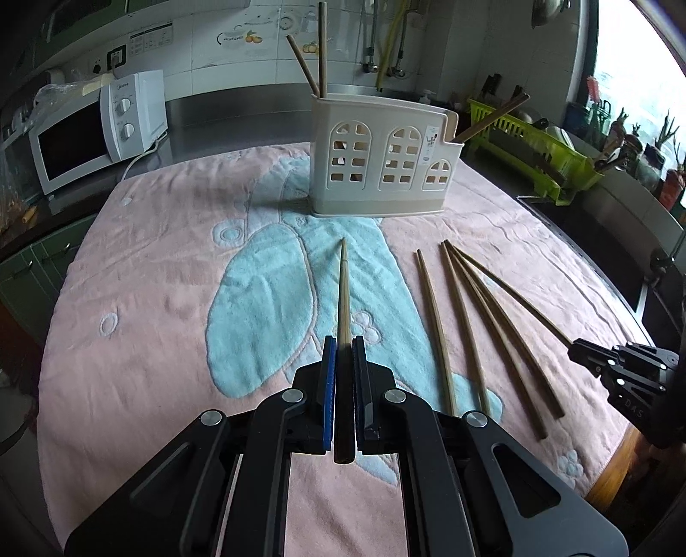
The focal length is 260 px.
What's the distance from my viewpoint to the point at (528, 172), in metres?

I'd estimate 0.592 metres.

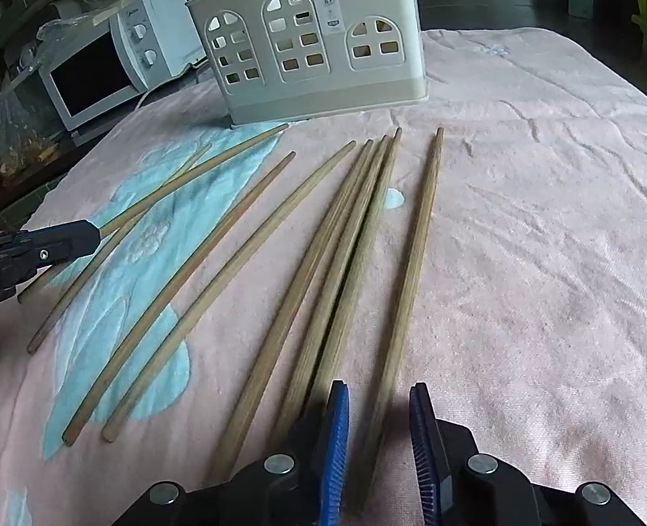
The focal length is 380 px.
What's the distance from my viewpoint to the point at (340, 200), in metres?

I'd estimate 0.214 metres.

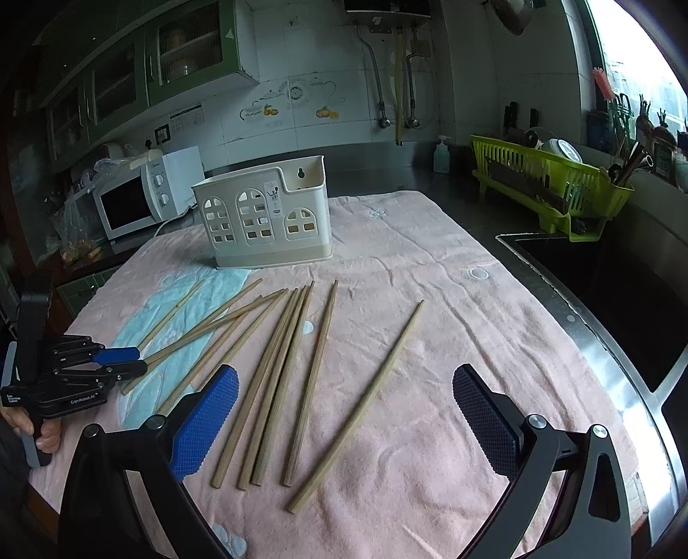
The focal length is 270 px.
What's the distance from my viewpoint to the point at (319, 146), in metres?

I'd estimate 1.039 metres.

